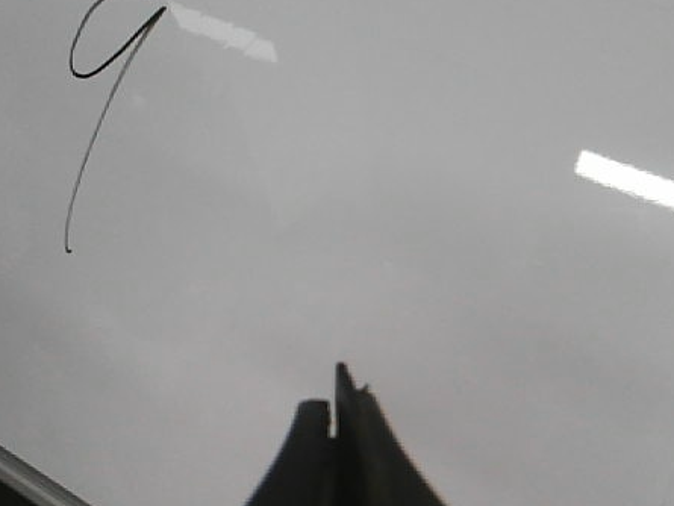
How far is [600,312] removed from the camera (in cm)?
32.7

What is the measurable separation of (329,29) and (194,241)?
0.132 meters

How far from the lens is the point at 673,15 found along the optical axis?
31.0cm

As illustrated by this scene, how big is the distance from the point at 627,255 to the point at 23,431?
1.180ft

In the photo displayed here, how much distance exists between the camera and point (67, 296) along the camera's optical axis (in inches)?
17.28

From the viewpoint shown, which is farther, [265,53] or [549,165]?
[265,53]

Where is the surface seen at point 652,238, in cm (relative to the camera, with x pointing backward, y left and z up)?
(-31.8, -13.3, 0.6)

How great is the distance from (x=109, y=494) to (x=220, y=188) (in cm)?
19.3

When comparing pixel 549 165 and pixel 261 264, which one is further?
pixel 261 264

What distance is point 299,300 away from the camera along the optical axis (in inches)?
15.01

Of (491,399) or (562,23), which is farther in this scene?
(491,399)

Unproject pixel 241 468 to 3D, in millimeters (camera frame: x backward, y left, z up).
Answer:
(-400, 51, -116)

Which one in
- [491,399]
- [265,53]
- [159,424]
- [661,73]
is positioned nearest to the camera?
[661,73]

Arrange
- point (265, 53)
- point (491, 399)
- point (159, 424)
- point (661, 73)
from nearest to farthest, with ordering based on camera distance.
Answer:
1. point (661, 73)
2. point (491, 399)
3. point (265, 53)
4. point (159, 424)

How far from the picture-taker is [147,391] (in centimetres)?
42.2

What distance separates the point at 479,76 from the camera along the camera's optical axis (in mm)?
340

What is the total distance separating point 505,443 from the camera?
1.135ft

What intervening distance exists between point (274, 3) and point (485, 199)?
0.146 metres

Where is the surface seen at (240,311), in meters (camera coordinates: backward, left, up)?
(-0.395, 0.052, -0.031)

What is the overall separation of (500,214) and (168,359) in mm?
199

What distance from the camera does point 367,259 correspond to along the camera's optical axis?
1.199ft

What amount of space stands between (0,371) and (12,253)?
0.074 m

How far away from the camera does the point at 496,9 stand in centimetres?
33.5
